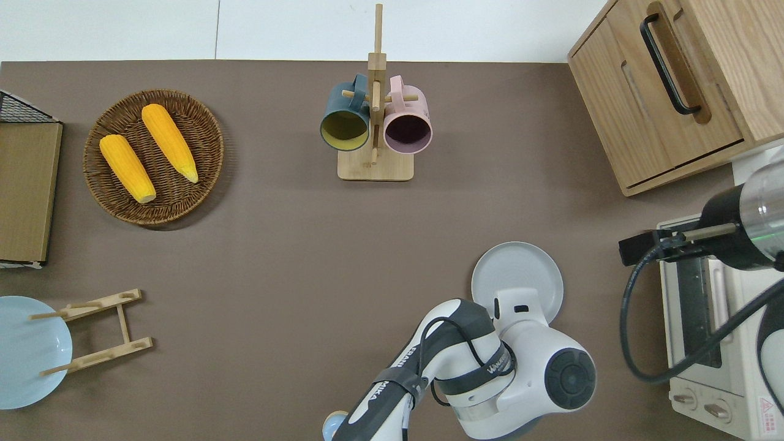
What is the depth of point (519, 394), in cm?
49.5
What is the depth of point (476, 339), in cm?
51.0
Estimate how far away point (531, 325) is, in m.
0.592
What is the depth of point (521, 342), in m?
0.548
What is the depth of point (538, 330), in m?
0.551
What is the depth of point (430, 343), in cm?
49.6
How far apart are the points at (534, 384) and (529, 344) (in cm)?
5.5
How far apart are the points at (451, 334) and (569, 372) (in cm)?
13.8
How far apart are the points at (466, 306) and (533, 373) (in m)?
0.107
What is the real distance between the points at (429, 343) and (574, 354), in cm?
16.8
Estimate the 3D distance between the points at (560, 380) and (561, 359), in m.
0.023
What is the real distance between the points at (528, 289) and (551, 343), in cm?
14.6
